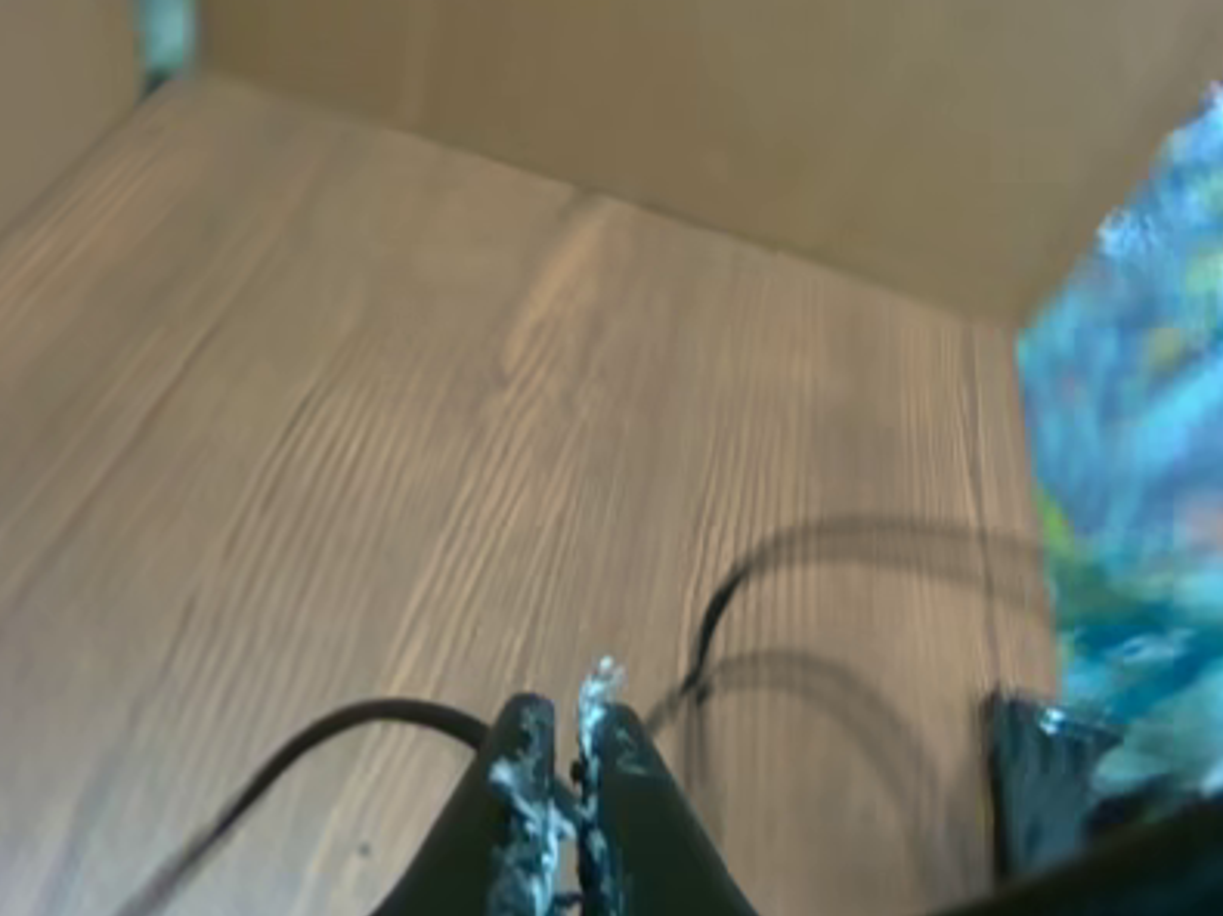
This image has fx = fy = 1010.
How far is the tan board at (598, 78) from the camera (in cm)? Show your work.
Actual span: about 80.3 cm
Endpoints: (255, 78), (1212, 78)
Span in the image = 1212 - 255 = 957 px
Distance from the camera = focal length * actual span / span in the image = 1010 * 80.3 / 957 = 84.7 cm
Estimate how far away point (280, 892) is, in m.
0.49
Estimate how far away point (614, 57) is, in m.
0.84
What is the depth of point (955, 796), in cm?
60.6
